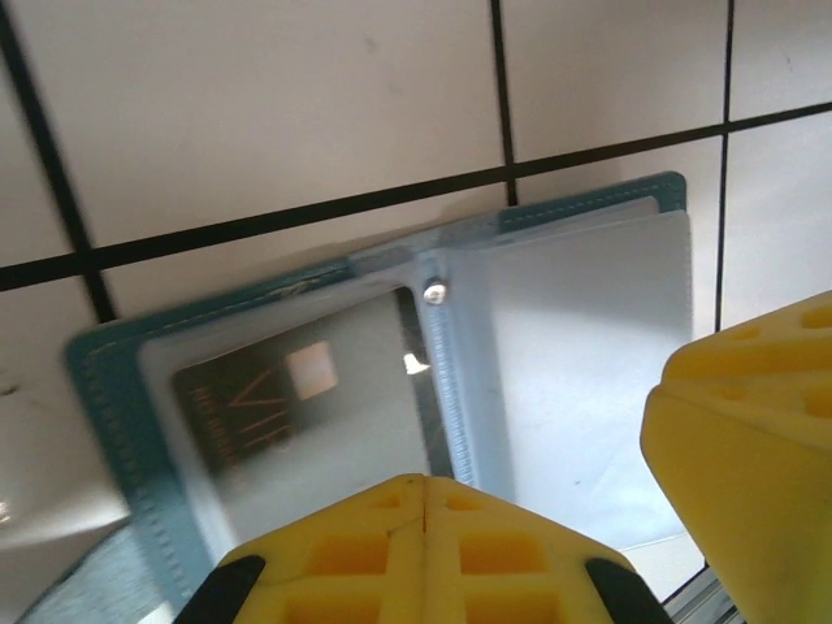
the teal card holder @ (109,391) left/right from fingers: Left: 5.8 centimeters.
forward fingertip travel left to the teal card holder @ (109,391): 1.0 centimeters.
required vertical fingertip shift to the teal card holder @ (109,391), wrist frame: Up: 1.7 centimeters.
